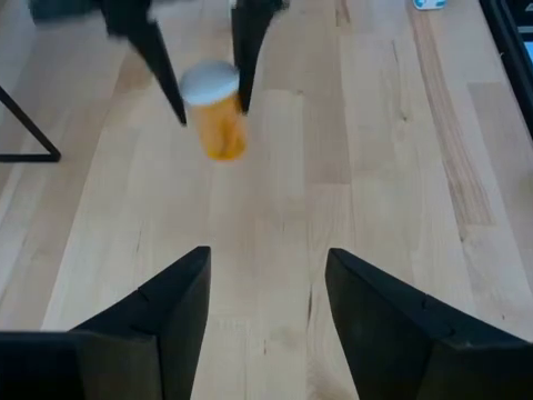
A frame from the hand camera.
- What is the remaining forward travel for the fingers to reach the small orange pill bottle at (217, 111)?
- 154 mm
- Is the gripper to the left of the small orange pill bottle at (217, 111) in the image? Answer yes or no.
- no
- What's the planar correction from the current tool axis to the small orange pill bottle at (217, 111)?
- left by 25 mm; up by 31 mm
